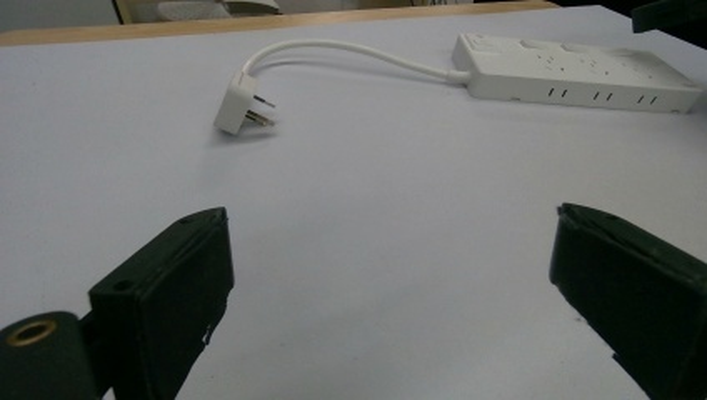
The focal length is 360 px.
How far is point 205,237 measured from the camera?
0.258ft

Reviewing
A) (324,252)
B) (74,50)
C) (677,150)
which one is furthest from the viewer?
(74,50)

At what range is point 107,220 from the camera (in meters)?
0.194

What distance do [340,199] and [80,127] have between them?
18.9 cm

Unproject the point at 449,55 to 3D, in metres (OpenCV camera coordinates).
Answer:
(0.102, -0.155, 0.386)

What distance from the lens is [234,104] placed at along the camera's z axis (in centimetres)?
23.6

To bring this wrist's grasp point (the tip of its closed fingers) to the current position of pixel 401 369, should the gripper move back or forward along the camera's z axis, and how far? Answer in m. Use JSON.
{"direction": "forward", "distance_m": 0.039}

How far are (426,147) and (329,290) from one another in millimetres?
139

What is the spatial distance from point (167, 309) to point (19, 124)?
0.273 meters

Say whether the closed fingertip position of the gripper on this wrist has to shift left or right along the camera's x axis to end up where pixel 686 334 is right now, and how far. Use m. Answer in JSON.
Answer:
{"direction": "right", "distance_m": 0.045}

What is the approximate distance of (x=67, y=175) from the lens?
21.4cm

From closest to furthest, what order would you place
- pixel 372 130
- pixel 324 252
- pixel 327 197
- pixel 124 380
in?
pixel 124 380, pixel 324 252, pixel 327 197, pixel 372 130

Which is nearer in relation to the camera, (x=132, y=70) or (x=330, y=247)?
(x=330, y=247)

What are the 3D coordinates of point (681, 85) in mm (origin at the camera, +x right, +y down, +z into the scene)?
(300, -105, 330)

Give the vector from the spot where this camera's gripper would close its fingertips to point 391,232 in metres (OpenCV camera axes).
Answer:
(0.012, 0.011, 0.092)

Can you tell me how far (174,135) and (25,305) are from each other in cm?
13.1

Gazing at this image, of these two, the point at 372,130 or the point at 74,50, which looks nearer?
the point at 372,130

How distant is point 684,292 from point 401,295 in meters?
0.126

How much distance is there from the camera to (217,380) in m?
0.143

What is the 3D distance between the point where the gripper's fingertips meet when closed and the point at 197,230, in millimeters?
56

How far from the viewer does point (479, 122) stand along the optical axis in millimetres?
298

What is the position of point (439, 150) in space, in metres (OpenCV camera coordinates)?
(0.063, -0.036, 0.266)

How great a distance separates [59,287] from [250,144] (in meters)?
0.133

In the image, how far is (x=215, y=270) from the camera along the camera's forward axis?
8.3 cm

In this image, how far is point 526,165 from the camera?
0.262 metres

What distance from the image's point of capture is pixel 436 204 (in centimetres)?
22.6

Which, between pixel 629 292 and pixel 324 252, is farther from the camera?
pixel 324 252
